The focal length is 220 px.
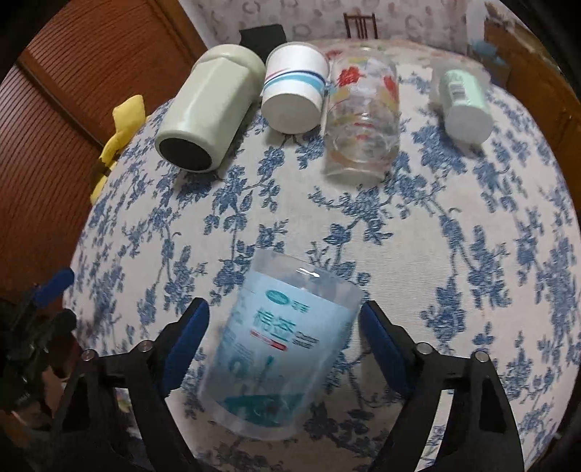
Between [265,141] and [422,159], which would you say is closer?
[422,159]

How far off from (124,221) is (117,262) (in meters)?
0.056

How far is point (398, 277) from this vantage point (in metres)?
0.121

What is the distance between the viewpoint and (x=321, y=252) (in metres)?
0.143

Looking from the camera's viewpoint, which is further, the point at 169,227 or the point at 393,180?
the point at 169,227

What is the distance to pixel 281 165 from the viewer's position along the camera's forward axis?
18.0 centimetres

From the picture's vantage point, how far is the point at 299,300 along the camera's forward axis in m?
0.088

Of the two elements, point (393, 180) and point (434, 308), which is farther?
point (393, 180)

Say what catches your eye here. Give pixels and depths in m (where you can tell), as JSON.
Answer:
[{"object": "blue-flowered cloth", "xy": [417, 232], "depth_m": 0.127}, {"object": "small mint-green container", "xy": [464, 101]}, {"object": "pale green tumbler", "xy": [208, 109], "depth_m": 0.158}, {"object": "light blue label", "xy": [281, 343], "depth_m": 0.083}, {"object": "white striped paper cup", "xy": [292, 86], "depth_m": 0.148}, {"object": "flowered glass", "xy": [363, 116]}]

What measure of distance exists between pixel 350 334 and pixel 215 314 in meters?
0.092

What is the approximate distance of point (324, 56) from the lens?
16.9 cm

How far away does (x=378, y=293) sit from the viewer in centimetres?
12.1

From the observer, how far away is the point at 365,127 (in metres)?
0.125

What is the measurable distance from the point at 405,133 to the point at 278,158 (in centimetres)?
11.6

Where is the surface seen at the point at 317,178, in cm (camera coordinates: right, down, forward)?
(2.5, -4.8, 16.5)

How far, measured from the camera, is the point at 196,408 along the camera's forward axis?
120mm

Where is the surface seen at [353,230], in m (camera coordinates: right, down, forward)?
(0.045, -0.007, 0.141)

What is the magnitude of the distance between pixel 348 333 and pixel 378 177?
0.363 feet
